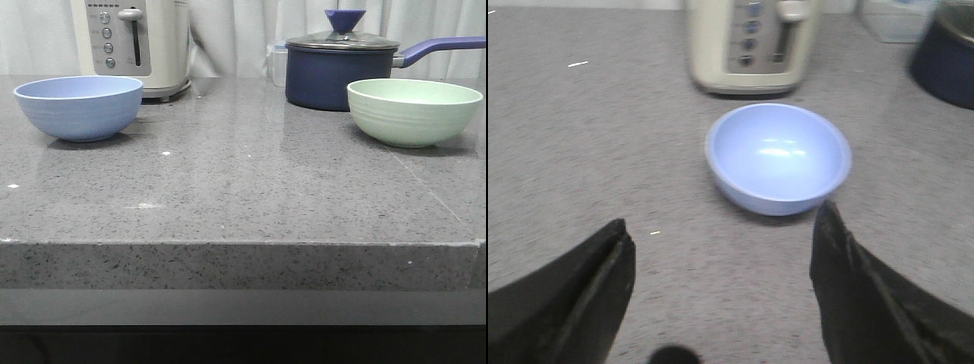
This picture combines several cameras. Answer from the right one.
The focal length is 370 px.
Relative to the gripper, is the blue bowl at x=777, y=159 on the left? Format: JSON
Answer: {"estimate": false}
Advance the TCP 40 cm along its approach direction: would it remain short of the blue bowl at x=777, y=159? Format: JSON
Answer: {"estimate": false}
